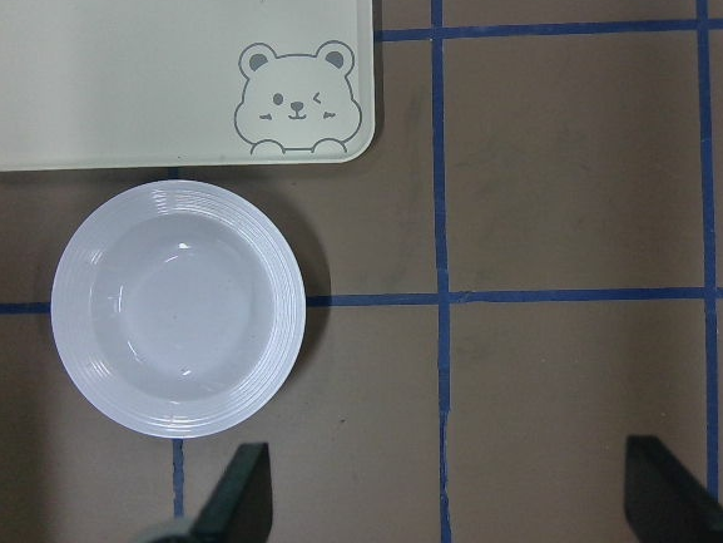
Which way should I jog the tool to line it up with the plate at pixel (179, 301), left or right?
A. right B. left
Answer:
B
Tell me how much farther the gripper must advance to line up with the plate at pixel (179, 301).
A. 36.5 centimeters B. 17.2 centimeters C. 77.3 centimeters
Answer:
A
